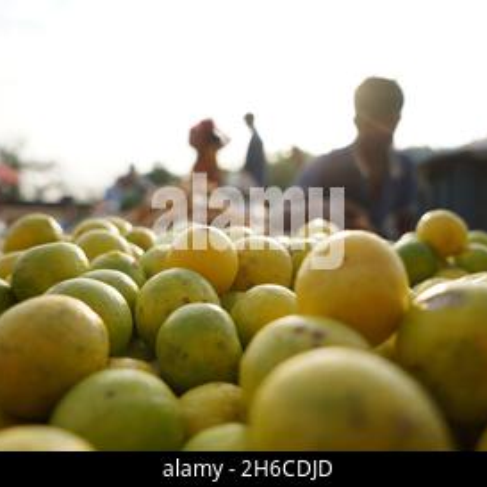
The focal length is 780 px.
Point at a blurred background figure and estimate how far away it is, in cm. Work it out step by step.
Location: (371, 165)
Edges: (370, 79), (371, 229)
Apparent size = sqrt((371 - 370)^2 + (229 - 79)^2) = 150 px
Physical size ≈ 60.0 cm
Depth = focal length * physical size / apparent size = 780 * 60.0 / 150 = 312.0 cm
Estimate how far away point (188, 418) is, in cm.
139.9
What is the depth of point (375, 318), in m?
1.387
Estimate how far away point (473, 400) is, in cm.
130.9
